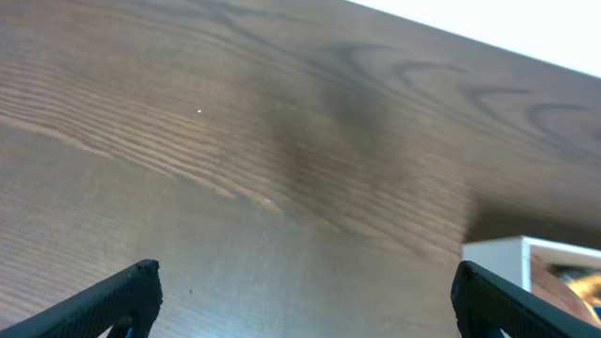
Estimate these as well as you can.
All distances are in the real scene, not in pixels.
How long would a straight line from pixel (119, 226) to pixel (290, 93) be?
roughly 265 mm

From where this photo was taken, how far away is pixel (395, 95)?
roughly 428 mm

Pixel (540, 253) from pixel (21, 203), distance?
roughly 566 mm

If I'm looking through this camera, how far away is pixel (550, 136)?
roughly 427 mm

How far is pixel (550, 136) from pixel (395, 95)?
roughly 227 mm

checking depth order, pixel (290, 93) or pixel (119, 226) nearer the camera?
pixel (119, 226)

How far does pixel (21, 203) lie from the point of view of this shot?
roughly 350 mm

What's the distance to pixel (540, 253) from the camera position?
roughly 306 mm

